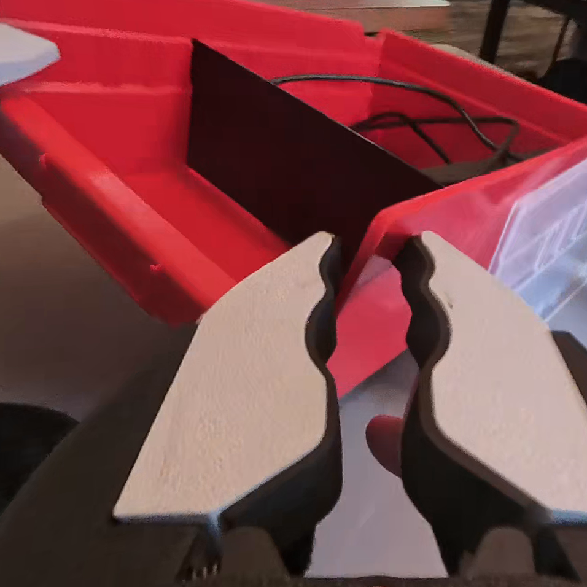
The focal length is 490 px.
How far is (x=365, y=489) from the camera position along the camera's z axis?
0.216 meters

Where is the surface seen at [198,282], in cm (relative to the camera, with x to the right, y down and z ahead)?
(-2.6, -0.4, 15.6)

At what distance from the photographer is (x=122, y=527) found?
6.8 cm

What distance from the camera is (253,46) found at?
1.010 feet

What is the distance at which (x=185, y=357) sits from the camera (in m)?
0.093

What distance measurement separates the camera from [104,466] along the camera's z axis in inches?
2.98

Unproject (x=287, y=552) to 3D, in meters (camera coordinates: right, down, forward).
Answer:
(0.001, 0.096, 0.193)

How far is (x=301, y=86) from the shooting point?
344 millimetres

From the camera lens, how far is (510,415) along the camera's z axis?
72 mm

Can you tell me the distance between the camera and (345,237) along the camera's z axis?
0.761 ft

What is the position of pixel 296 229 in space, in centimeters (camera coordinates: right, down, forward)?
(0.5, -3.4, 25.6)

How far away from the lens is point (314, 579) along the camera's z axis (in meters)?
0.055
